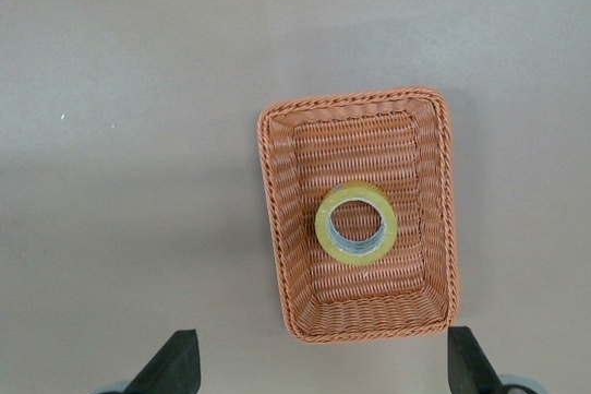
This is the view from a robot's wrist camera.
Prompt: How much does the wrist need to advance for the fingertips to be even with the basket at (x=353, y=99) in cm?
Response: Roughly 38.7 cm.

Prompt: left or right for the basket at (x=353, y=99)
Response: Hmm, right.

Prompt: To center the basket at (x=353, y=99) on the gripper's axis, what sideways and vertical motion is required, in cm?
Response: Move 1.7 cm right and 11.9 cm up.

